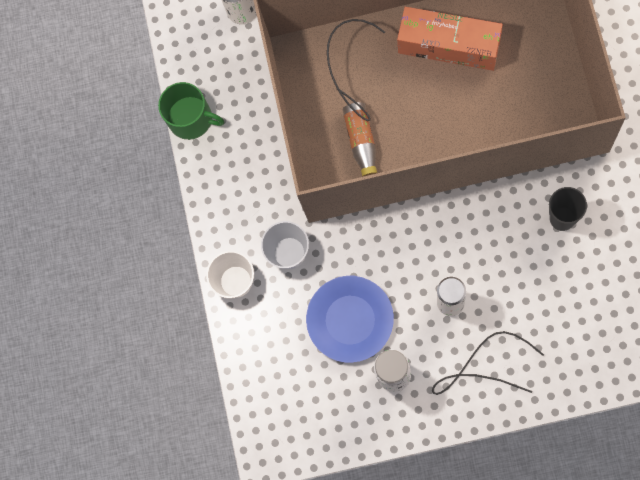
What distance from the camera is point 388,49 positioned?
8.478 feet

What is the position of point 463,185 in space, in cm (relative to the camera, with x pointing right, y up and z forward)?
(27.8, 10.6, 250.4)

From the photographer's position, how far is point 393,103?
2.559m

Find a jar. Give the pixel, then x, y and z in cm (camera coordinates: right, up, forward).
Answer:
(392, 370), at (13.0, -23.3, 230.5)

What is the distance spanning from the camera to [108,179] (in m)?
3.300

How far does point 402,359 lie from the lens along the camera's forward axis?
7.571ft

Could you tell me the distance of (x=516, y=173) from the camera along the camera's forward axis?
8.212 ft

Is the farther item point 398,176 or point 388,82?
point 388,82

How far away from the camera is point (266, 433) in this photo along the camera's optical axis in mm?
2445

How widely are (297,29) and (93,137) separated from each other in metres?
0.918

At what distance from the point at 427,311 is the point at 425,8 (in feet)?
2.020

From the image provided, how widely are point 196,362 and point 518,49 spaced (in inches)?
45.44

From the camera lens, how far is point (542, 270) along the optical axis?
2465 mm

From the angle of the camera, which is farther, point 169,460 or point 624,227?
point 169,460

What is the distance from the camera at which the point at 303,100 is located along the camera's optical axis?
2.577 metres

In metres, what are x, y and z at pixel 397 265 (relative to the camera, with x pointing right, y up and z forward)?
(0.150, -0.049, 2.492)

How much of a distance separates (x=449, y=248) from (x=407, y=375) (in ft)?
0.979

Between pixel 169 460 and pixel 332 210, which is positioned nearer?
pixel 332 210
